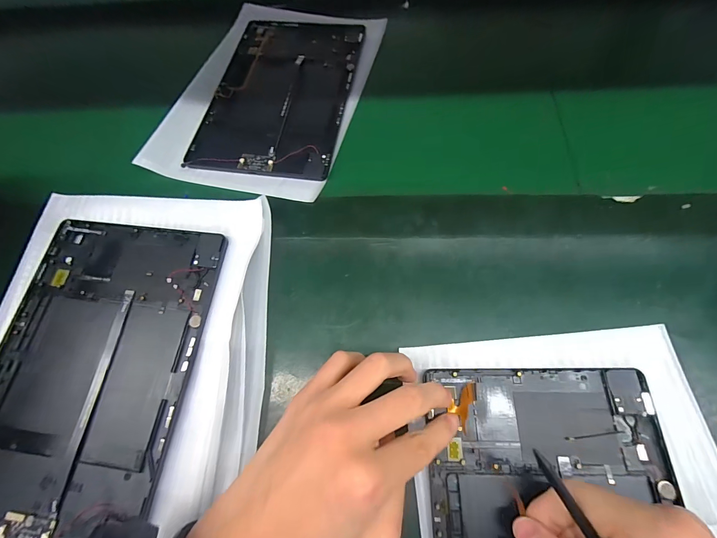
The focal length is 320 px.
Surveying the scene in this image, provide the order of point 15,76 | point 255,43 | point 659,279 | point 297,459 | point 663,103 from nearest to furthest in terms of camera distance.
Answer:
point 297,459 → point 659,279 → point 255,43 → point 15,76 → point 663,103

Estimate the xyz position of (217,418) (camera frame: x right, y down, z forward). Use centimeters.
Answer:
(-10.0, 10.5, 22.8)

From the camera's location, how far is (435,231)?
0.283 meters

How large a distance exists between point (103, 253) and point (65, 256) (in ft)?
0.106

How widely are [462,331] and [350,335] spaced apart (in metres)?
0.091

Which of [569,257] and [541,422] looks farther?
[569,257]

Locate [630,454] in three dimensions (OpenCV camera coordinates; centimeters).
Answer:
(18.5, 12.6, 21.8)

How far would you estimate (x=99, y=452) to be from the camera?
0.748ft

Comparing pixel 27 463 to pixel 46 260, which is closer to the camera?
pixel 27 463

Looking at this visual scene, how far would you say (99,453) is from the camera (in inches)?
8.97

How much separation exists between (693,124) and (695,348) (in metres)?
0.515

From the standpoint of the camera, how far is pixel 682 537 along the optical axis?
139 millimetres

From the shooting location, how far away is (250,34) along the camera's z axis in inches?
15.96

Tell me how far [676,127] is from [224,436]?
80.6 centimetres

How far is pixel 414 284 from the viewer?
273 mm

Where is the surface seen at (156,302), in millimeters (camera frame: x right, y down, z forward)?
(-163, 27, 262)

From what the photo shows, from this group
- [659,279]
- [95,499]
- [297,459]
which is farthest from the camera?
[659,279]

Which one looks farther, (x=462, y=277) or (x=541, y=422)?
(x=462, y=277)

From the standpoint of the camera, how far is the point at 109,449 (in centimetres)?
22.8

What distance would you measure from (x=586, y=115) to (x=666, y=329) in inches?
24.85

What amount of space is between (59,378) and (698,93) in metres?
0.932

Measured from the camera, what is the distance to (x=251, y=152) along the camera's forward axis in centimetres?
33.6

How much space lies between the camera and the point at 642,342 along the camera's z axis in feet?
0.798
